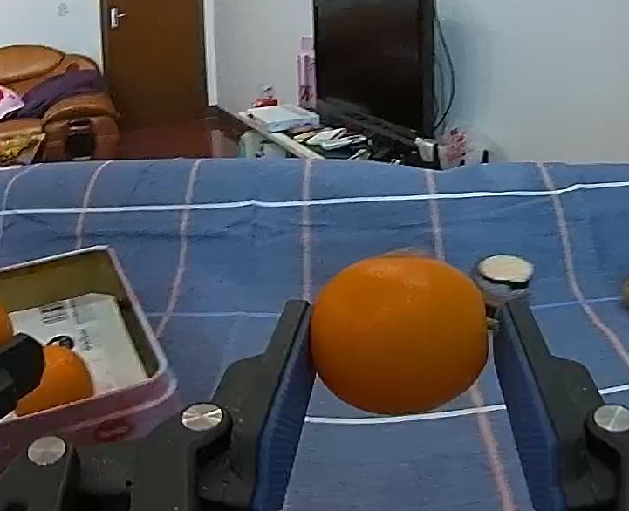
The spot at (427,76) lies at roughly 5.0 feet from the camera.
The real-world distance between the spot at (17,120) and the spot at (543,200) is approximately 11.1 feet.
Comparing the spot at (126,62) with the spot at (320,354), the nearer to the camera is the spot at (320,354).
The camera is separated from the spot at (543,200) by 1.2 feet.
